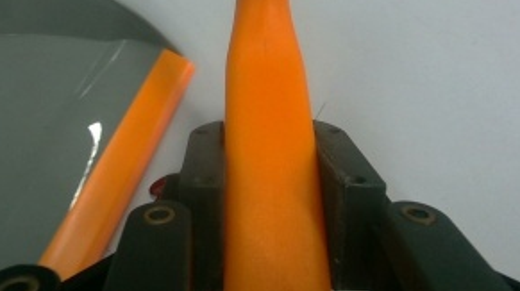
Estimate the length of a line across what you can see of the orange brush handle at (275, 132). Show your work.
Real size ≈ 2.1 cm
Endpoints: (226, 132), (311, 132)
Size in the image = 311 - 226 = 85 px
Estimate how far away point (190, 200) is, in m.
0.08
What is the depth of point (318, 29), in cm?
20.2
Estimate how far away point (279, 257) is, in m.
0.08
